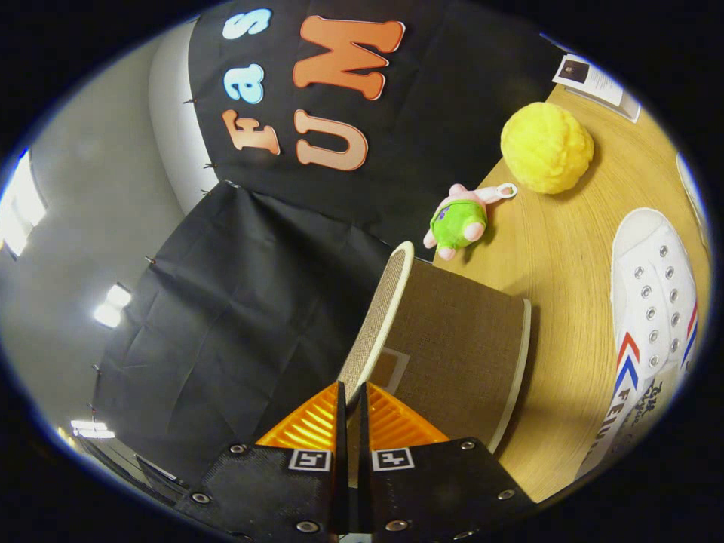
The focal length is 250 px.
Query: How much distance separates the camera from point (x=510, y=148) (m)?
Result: 0.270 m
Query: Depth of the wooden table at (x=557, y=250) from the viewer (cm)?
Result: 24.6 cm
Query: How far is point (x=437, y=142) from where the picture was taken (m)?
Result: 0.652 m
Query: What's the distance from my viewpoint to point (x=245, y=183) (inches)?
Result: 53.1 in
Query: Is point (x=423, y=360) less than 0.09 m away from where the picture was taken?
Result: no
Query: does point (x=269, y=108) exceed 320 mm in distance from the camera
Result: yes
